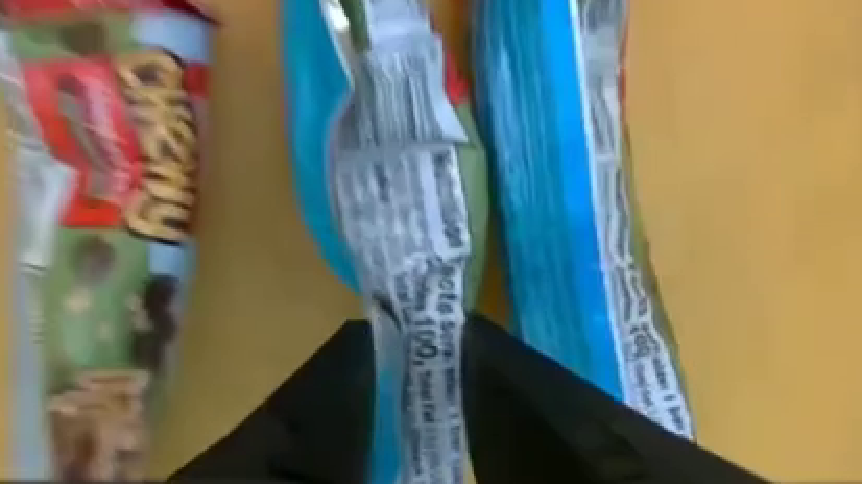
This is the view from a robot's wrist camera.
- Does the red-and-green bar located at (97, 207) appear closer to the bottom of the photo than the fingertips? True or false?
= false
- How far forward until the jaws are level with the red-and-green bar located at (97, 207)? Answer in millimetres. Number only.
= 7
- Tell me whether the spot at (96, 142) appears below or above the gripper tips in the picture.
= above
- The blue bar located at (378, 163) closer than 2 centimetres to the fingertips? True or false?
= false
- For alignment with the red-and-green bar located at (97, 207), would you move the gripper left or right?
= left
